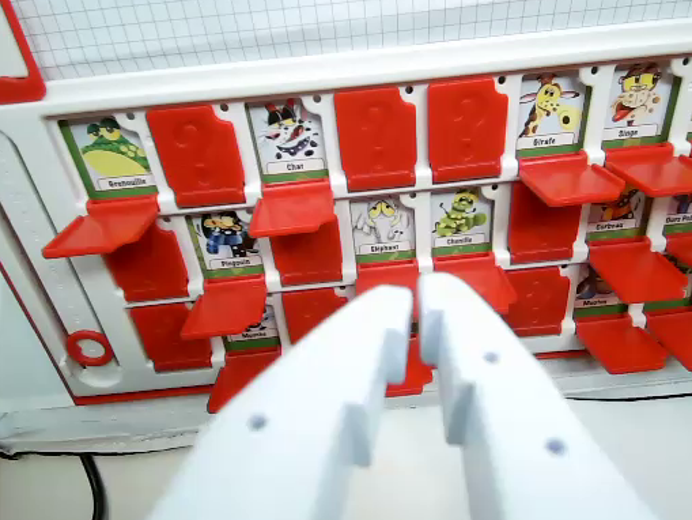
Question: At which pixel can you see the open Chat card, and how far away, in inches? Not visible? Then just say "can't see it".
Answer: 286,139, 6.8 in

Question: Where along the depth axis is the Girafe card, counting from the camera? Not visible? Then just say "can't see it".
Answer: About 6.6 in from the camera.

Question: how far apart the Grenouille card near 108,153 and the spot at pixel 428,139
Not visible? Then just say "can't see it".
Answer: Just about 4.5 in.

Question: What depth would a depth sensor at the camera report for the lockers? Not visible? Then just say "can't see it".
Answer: can't see it

